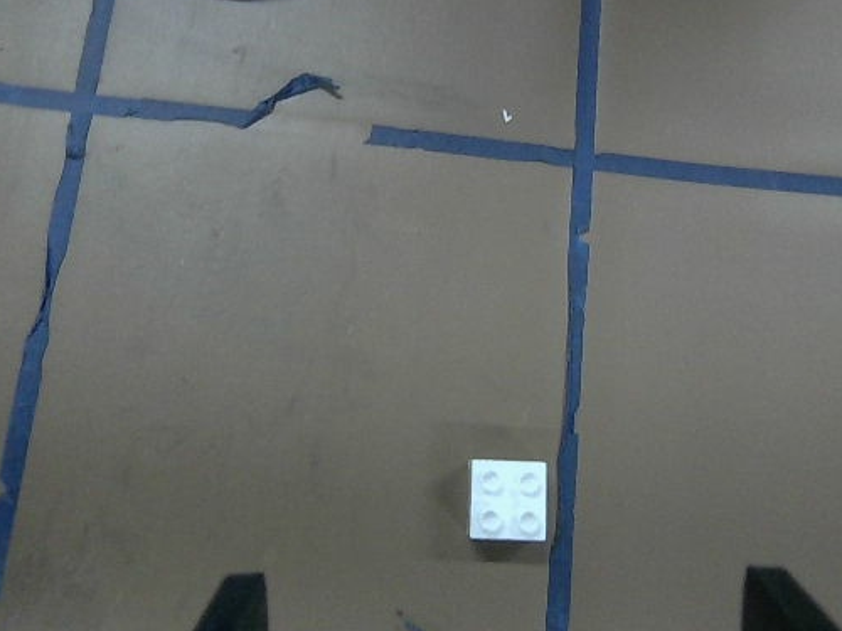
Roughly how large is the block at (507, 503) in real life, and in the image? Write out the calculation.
Real span: about 3.2 cm
Edge pixels: (507, 461), (507, 540)
Span in the image = 540 - 461 = 79 px
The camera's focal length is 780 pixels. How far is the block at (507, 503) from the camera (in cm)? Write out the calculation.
Distance from the camera = focal length * real span / span in the image = 780 * 3.2 / 79 = 31.6 cm
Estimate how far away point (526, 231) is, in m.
0.37
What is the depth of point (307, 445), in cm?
34.5
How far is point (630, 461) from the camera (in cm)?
35.3
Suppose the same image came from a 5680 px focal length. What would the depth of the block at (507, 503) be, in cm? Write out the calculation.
Distance from the camera = focal length * real span / span in the image = 5680 * 3.2 / 79 = 230.1 cm
